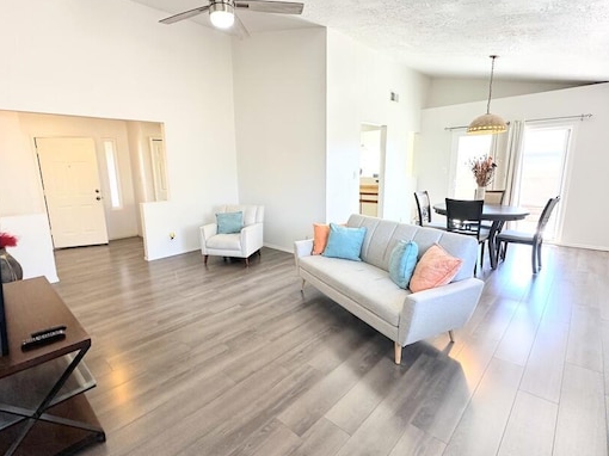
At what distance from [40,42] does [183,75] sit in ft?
6.04

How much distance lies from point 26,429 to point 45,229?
9.89 feet

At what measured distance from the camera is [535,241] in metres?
4.30

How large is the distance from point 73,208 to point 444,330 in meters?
6.22

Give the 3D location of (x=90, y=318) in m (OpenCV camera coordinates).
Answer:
(-2.12, 0.88, 2.96)

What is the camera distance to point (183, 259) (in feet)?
16.0

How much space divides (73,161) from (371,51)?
18.3 feet

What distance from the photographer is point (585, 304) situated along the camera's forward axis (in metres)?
3.44

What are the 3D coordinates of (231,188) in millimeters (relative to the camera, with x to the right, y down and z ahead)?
(-1382, -741, 5739)

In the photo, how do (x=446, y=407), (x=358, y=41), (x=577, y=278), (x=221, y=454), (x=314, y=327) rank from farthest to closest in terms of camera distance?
(x=358, y=41) → (x=577, y=278) → (x=314, y=327) → (x=446, y=407) → (x=221, y=454)

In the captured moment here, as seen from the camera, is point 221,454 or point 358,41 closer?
point 221,454

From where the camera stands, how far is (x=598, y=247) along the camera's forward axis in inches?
216

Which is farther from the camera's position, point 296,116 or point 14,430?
point 296,116

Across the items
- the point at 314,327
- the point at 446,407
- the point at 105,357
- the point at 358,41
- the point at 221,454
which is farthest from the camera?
the point at 358,41

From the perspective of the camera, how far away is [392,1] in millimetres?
3431

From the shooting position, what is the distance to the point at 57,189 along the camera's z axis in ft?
17.5

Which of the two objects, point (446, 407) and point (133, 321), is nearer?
point (446, 407)

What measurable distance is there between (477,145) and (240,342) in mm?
6234

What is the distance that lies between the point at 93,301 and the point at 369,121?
16.3 feet

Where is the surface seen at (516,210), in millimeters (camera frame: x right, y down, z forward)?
(2862, -240, 4558)

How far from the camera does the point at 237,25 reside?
9.91 ft

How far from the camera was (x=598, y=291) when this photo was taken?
3.76m

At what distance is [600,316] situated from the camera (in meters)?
3.19
